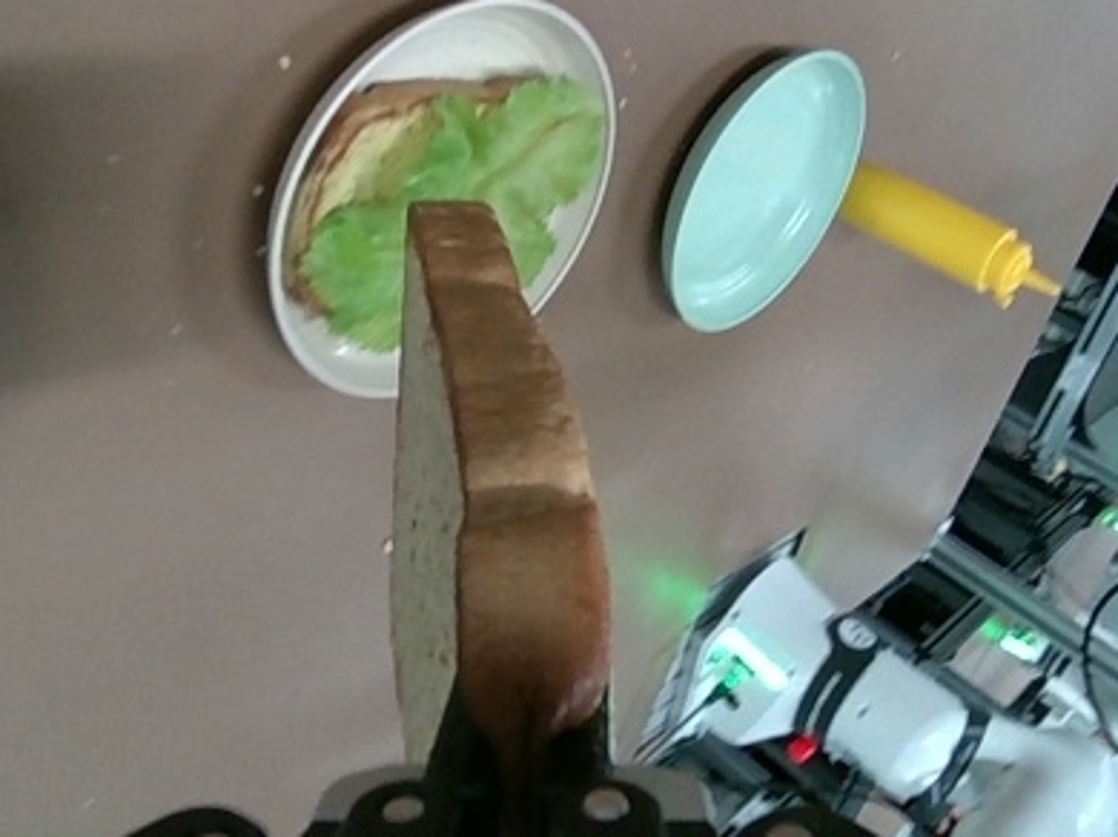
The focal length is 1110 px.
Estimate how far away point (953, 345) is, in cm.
131.5
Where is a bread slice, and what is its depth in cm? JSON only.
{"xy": [497, 531], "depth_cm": 14.6}
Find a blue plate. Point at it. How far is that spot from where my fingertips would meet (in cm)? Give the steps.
Where the fingertips would meet: pixel (530, 719), depth ≈ 16.4 cm
Blue plate: pixel (772, 159), depth ≈ 74.6 cm
Ahead = object depth - fingertip depth = 74.6 - 16.4 = 58.2 cm
Right of the fingertips ≈ 12.6 cm
Down from the fingertips ≈ -15.6 cm
Straight-line distance = sqrt(ahead^2 + right^2 + down^2) = sqrt(58.2^2 + 12.6^2 + (-15.6)^2) = 61.6 cm
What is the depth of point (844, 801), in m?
1.131
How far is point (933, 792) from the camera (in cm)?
103.6
